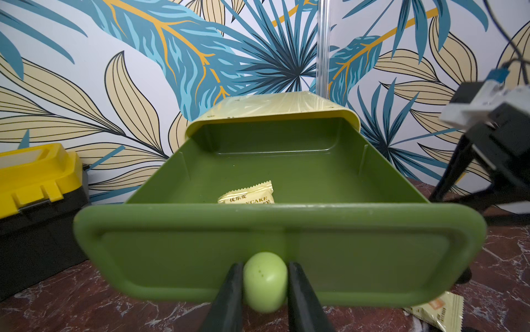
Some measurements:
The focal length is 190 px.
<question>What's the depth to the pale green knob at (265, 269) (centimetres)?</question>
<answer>around 8.2 cm</answer>
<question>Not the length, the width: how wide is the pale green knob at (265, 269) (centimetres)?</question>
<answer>around 1.9 cm</answer>
